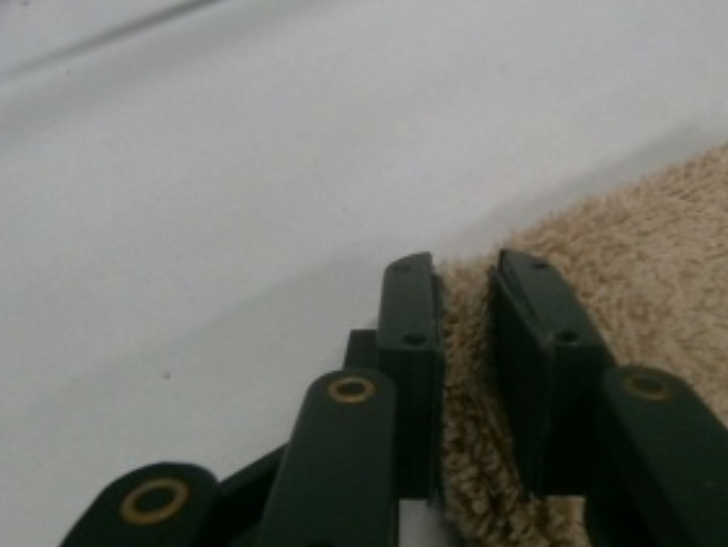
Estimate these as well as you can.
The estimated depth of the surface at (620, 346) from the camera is 10 centimeters.
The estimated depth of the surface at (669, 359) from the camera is 9 centimeters.
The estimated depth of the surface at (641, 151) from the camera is 14 centimeters.
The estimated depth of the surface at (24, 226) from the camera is 11 centimeters.
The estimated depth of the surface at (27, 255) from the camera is 11 centimeters.
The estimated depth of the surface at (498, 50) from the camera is 15 centimeters.
